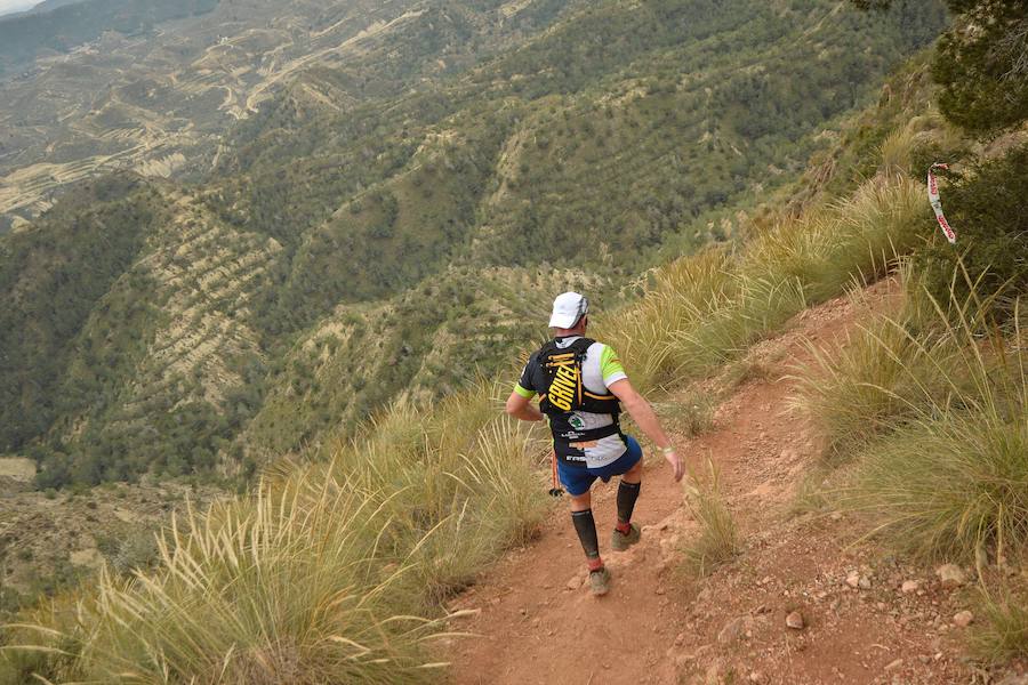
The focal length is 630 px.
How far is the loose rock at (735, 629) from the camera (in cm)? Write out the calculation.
Edge pixels: (717, 637), (753, 623)
Physical size ≈ 17.4 cm
Apparent size = √((753 − 717)² + (637 − 623)²) = 39 px
Depth = focal length × physical size ÷ apparent size = 630 × 17.4 ÷ 39 = 281.1 cm
